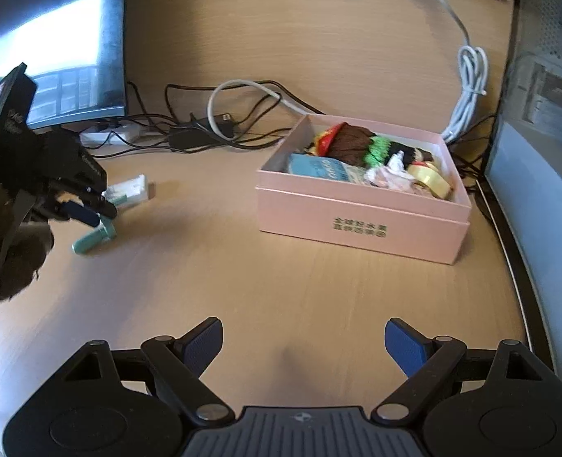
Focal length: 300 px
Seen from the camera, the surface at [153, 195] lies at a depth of 41 cm.
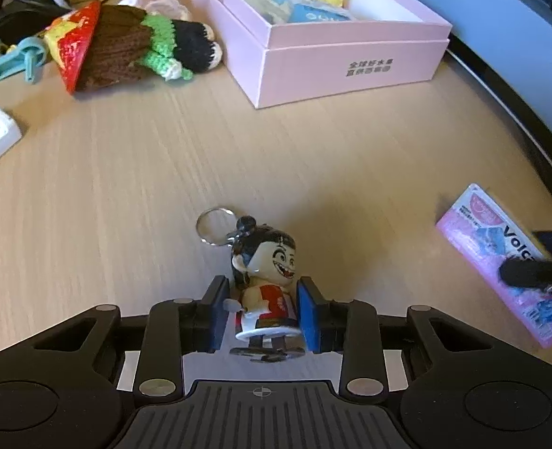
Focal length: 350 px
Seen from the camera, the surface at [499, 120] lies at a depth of 32 cm.
